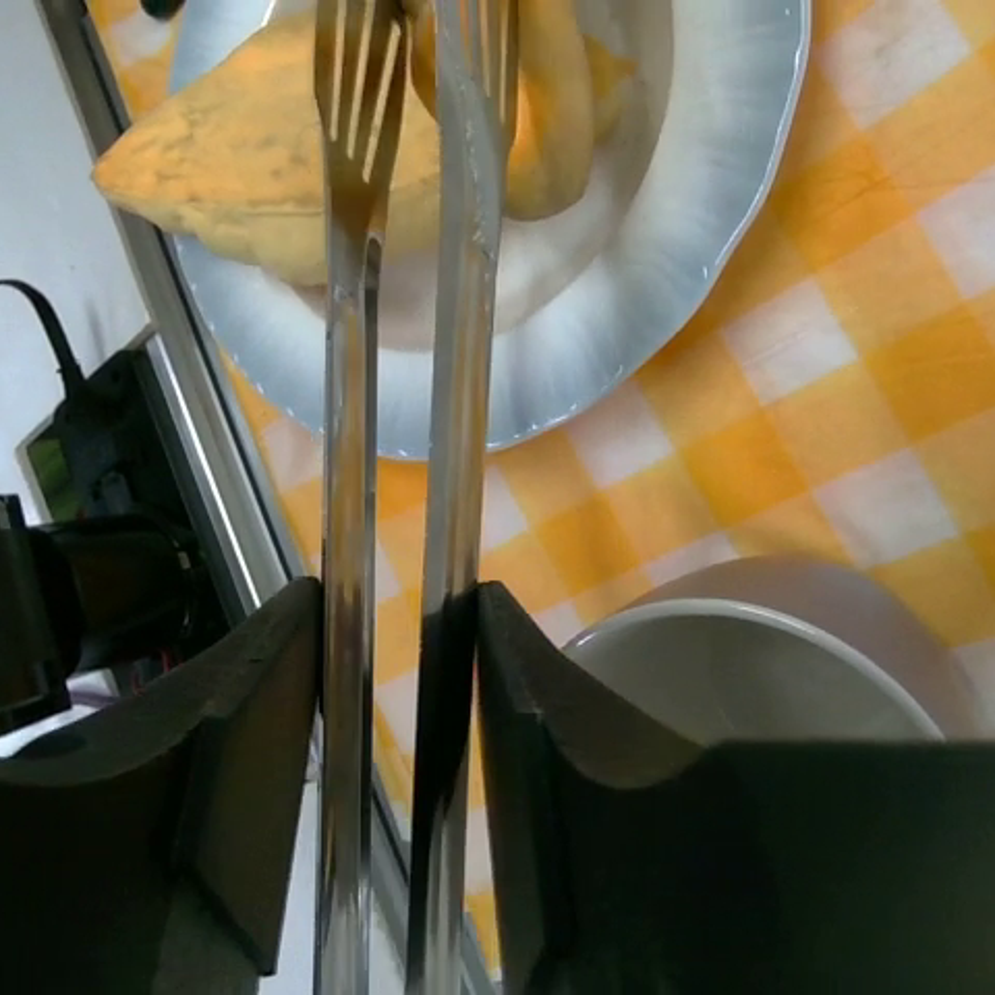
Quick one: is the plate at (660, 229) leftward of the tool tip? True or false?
False.
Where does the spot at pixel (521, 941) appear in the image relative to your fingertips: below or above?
Below.
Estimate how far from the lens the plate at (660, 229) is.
Approx. 202 millimeters.
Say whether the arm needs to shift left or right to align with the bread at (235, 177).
Left.
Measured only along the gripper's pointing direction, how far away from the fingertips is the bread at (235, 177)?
Approx. 140 millimeters.
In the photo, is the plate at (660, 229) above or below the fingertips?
Above.
